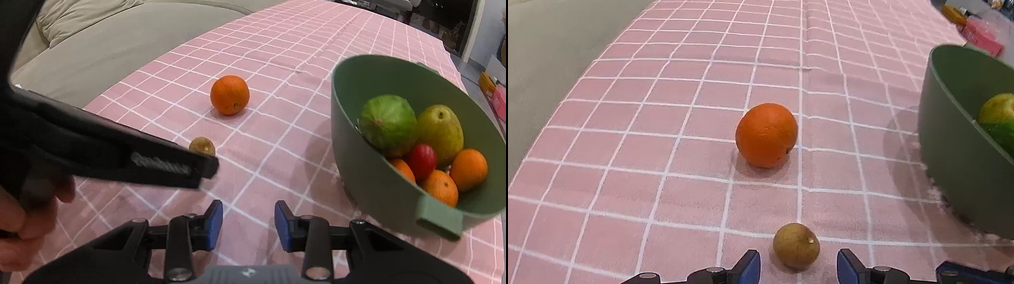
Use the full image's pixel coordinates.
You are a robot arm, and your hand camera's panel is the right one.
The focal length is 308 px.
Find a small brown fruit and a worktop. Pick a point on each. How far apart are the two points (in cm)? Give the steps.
Small brown fruit: pixel (796, 250), depth ≈ 15.9 cm
Worktop: pixel (631, 139), depth ≈ 21.2 cm
Gap in the image plane ≈ 14.7 cm
Depth gap = 21.2 − 15.9 = 5.3 cm
Distance = √(gap in the image plane² + depth gap²) = √(14.7² + 5.3²) = 15.6 cm
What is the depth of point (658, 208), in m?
0.181
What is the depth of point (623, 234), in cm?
16.5
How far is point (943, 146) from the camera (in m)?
0.192
